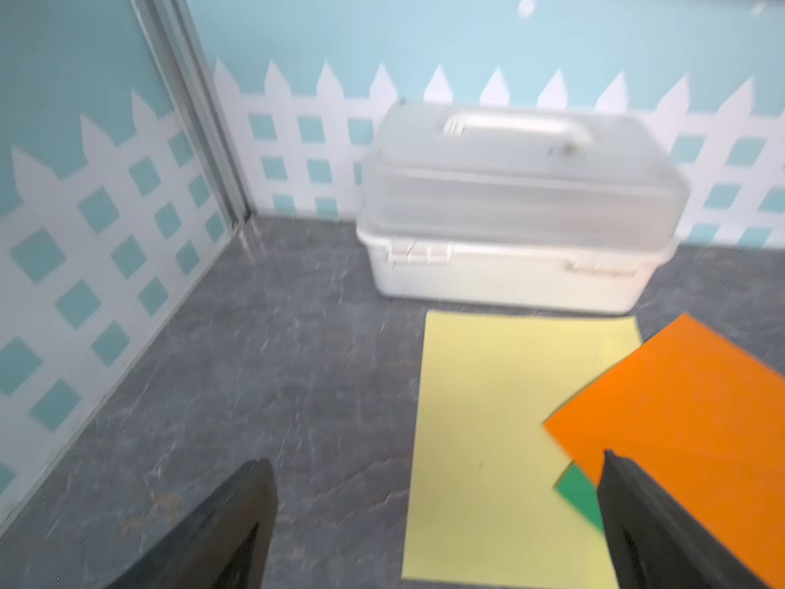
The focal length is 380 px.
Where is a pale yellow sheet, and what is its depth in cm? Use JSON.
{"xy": [494, 528], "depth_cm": 22.9}
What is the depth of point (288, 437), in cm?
27.1
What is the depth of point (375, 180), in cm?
29.3
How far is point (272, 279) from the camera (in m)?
0.392
